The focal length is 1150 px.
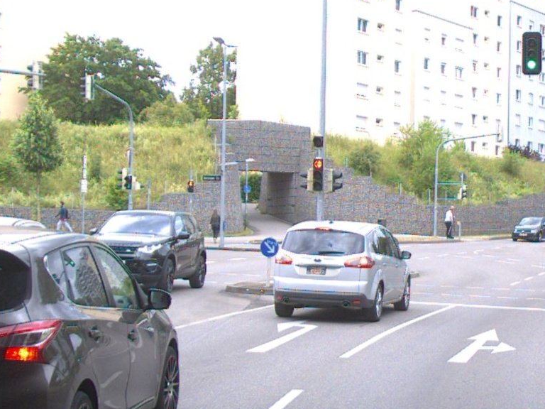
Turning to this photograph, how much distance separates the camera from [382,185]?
231ft

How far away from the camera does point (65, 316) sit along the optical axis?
262 inches

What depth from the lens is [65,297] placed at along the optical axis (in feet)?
22.2

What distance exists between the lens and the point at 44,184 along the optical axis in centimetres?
5678

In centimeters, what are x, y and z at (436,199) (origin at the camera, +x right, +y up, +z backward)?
(1053, 30, -7362)

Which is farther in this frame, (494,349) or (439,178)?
(439,178)

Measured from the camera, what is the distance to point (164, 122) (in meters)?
75.1

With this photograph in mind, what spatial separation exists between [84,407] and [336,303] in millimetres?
12560

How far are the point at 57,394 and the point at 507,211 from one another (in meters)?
73.4

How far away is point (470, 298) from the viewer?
2623 centimetres

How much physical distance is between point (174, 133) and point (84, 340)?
66.0m

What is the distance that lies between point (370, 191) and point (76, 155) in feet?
57.4

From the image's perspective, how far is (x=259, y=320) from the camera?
19.2 m

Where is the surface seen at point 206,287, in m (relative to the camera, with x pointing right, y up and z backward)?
(-1.51, -1.86, -27.13)

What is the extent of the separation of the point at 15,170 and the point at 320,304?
4867 centimetres

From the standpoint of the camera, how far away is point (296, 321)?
19.4 m

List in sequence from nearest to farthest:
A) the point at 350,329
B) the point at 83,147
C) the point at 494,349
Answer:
the point at 494,349
the point at 350,329
the point at 83,147

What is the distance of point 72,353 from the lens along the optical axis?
6.33m

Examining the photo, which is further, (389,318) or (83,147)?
(83,147)

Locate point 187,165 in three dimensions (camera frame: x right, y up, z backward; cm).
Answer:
(-490, 220, -6910)

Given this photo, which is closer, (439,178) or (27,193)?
(27,193)

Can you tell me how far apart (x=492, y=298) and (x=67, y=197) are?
4122cm

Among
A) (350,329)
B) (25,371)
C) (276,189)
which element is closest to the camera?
(25,371)
